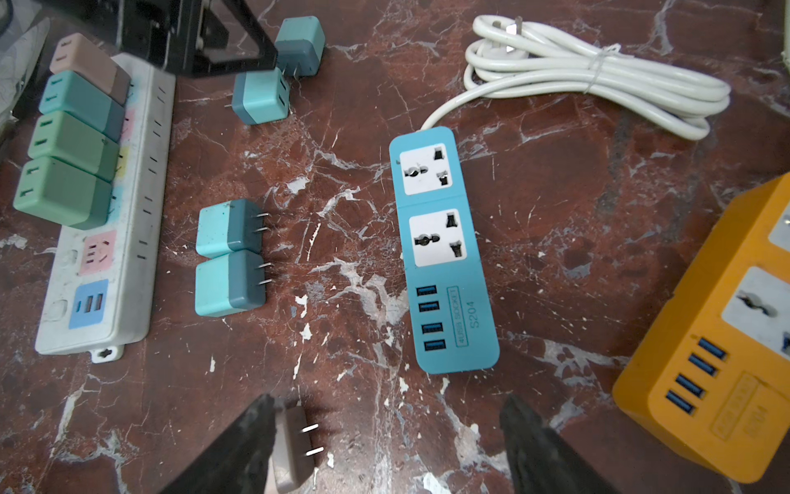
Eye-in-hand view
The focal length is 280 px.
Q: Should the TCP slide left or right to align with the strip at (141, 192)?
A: Easy: left.
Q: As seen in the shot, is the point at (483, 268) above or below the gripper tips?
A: The point at (483, 268) appears above the gripper tips in the shot.
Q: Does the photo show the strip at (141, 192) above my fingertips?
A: Yes.
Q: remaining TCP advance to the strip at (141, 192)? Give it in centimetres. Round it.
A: 19 cm more.
